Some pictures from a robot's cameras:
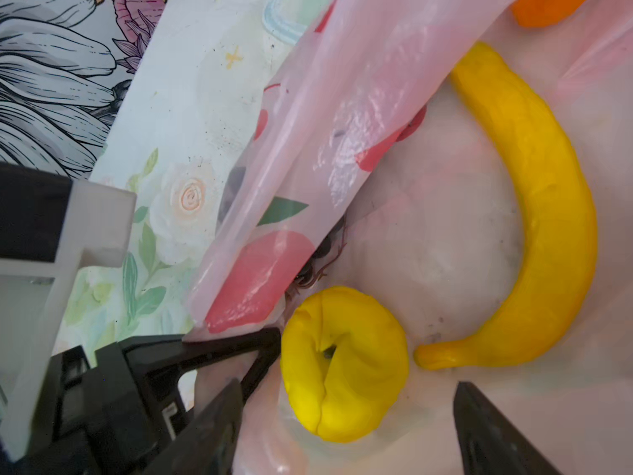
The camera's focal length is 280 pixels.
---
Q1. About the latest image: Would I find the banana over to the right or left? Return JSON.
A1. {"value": "right"}

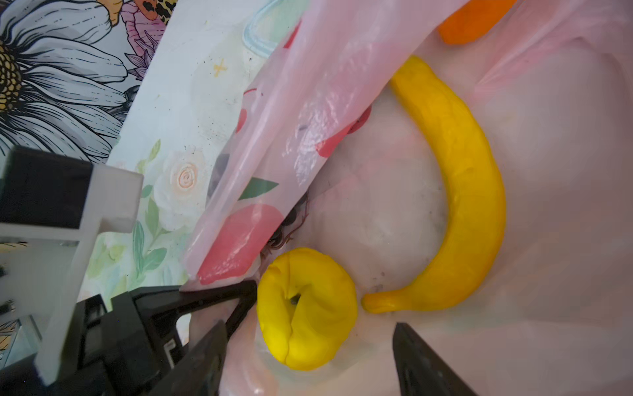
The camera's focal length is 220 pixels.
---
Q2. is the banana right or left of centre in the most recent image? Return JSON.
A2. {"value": "right"}

